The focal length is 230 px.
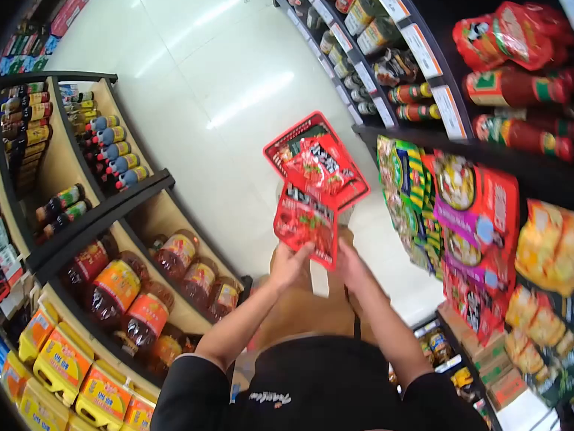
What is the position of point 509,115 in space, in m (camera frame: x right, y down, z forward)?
(0.354, -0.165, 0.209)

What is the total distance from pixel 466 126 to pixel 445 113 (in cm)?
4.5

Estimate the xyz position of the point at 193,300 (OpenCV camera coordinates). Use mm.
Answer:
(-415, 363, 892)

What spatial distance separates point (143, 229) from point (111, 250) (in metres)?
0.307

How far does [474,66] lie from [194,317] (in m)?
1.113

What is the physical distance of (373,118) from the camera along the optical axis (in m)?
0.804

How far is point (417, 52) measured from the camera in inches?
10.28

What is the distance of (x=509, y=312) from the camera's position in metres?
0.216

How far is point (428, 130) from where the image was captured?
480 millimetres

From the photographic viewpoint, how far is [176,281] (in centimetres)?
85.5

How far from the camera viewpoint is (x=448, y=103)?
0.278 m

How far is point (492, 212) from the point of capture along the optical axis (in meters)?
0.256

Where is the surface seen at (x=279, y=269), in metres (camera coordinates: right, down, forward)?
(-0.015, 0.109, 0.461)

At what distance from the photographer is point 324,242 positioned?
0.512m

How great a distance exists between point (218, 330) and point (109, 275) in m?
0.458

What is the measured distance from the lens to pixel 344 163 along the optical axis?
3.198 feet
